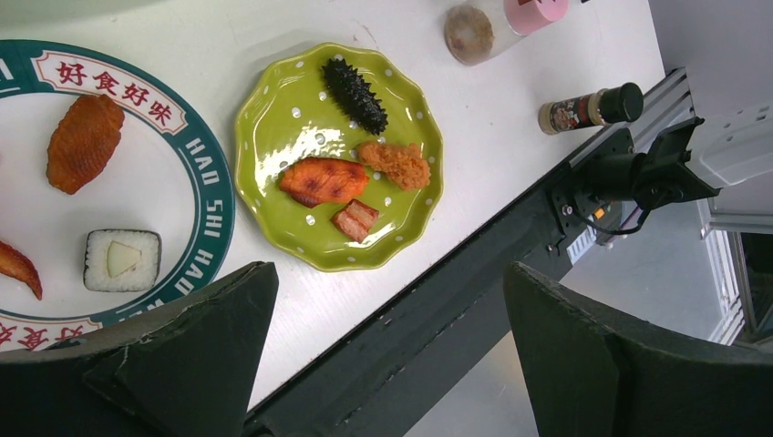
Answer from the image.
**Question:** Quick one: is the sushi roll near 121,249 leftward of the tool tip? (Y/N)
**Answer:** Y

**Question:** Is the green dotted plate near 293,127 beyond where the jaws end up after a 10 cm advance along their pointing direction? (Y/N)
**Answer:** Y

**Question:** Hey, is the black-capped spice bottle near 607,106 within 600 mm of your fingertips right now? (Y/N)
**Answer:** Y

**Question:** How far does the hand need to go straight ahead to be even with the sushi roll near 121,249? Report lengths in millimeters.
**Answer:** 69 mm

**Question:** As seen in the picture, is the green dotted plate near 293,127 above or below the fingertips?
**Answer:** Above

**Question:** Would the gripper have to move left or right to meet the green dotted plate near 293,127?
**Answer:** Left

